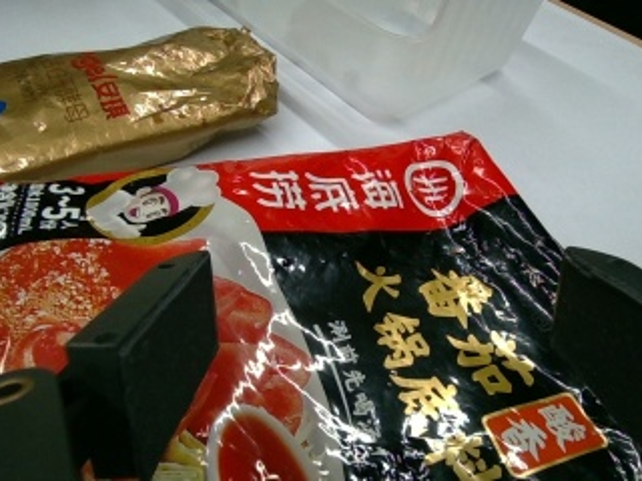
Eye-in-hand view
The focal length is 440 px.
Of the two, the soup base packet at [376, 291] and the gold packet at [105, 91], which one is farther back? Answer in a sentence.
The gold packet is deeper.

Of the two, the point at [147, 175] and the point at [7, 281], which one is farther back? Answer in a sentence.
The point at [147, 175] is deeper.

Of the two, the point at [139, 395] and the point at [115, 295], which one is farther back? Answer in a sentence.
The point at [115, 295] is deeper.

Of the two, the point at [582, 93] and the point at [370, 425], which one is farther back? Answer in a sentence.
The point at [582, 93] is deeper.

What is the distance between the camera and the point at [293, 355] (m)? Tell me briefly.
About 0.126 metres from the camera.

Now find how far the point at [582, 93] is from the gold packet at [105, 91]. (in m) Tell me briefly.
Around 0.290 metres, point to point.

Measure the soup base packet at [376, 291] to the point at [7, 281], straight line. (in m) Tell me briefly.
Close to 0.104 metres.

